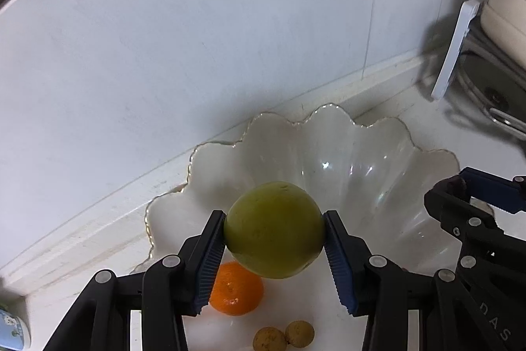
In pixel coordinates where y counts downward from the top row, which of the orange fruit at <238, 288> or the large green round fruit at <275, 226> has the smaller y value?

the large green round fruit

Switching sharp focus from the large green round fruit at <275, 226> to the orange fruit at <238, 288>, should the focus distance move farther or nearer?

farther

